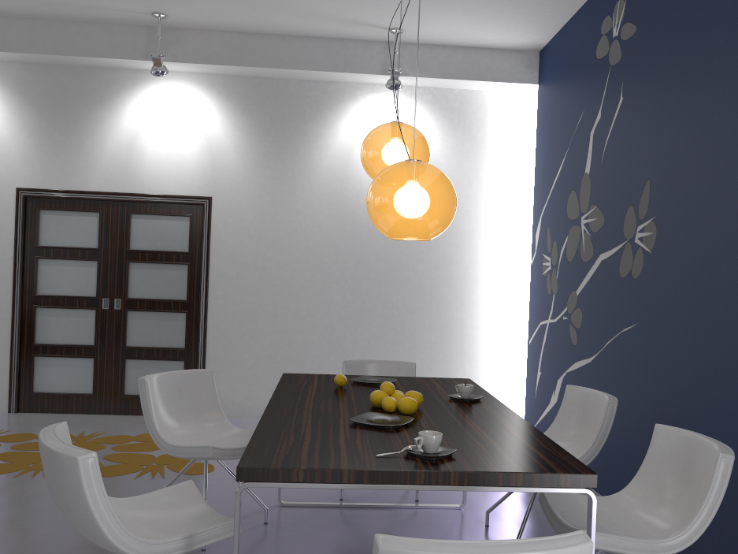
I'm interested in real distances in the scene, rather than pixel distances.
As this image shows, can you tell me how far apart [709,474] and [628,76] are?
2.77m

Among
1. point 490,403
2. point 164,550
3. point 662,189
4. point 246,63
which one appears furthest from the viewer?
point 246,63

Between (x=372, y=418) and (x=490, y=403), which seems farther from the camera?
(x=490, y=403)

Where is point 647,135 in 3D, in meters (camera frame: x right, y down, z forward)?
(1.64, -0.83, 4.10)

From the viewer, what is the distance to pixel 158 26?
5903mm

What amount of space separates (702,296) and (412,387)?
154cm

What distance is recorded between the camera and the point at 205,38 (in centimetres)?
624

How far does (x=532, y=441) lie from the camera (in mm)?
2593

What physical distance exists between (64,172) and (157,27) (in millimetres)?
1576

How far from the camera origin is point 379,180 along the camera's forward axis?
8.74 ft

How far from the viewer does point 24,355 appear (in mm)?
6472

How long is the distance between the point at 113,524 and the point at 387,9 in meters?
4.54

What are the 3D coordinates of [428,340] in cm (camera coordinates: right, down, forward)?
(56, 60, 665)

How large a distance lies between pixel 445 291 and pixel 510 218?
3.10 feet

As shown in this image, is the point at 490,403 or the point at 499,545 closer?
the point at 499,545

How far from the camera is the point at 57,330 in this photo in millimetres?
6505

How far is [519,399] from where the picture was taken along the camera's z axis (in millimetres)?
6697

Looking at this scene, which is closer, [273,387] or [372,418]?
[372,418]

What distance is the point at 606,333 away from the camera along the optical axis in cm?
458

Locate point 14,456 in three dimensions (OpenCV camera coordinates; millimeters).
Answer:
(-2509, 1272, 4984)

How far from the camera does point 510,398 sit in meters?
6.69

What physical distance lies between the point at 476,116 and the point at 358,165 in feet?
4.01

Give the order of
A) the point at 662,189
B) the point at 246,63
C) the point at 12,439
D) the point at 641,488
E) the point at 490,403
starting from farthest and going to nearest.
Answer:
1. the point at 246,63
2. the point at 12,439
3. the point at 662,189
4. the point at 490,403
5. the point at 641,488
